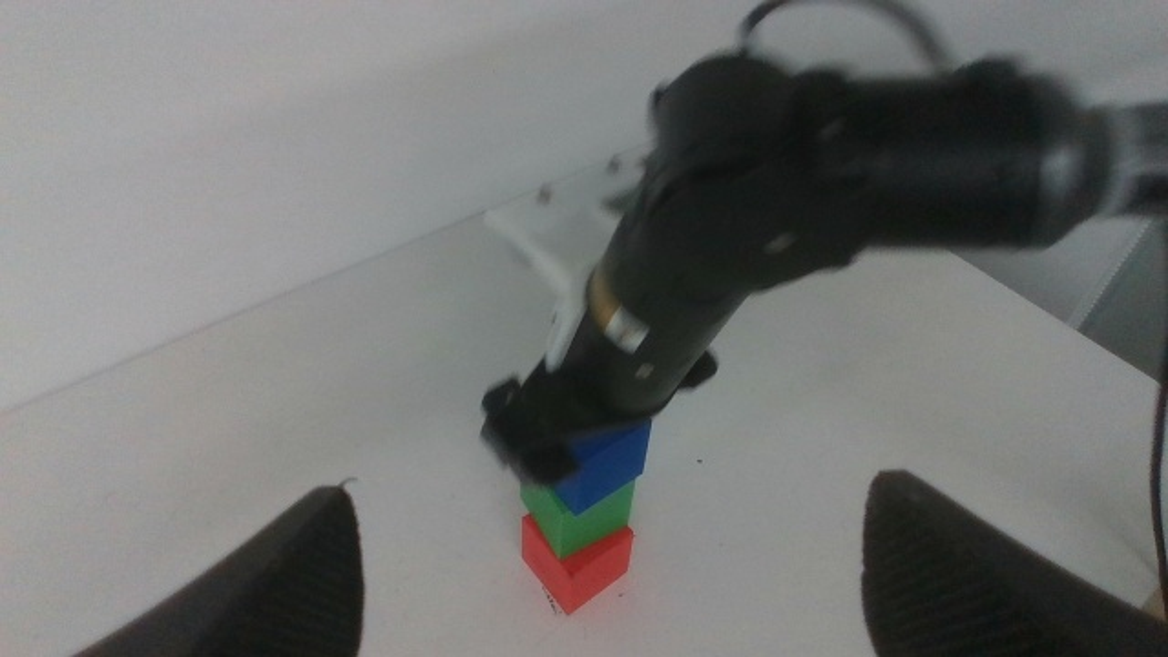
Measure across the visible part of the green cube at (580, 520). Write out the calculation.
Actual span ≈ 5.6 cm
Endpoints: (536, 522), (627, 519)
Span in pixels = √((627 − 536)² + (522 − 519)²) = 91 px
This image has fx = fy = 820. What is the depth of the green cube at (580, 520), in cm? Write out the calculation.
Distance from the camera = focal length × actual span ÷ span in pixels = 820 × 5.6 ÷ 91 = 50.5 cm
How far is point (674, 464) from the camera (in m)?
0.605
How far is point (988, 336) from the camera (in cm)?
70.3
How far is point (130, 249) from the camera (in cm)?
60.9
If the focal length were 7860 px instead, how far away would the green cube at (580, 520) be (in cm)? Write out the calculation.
Distance from the camera = focal length × actual span ÷ span in pixels = 7860 × 5.6 ÷ 91 = 483.7 cm
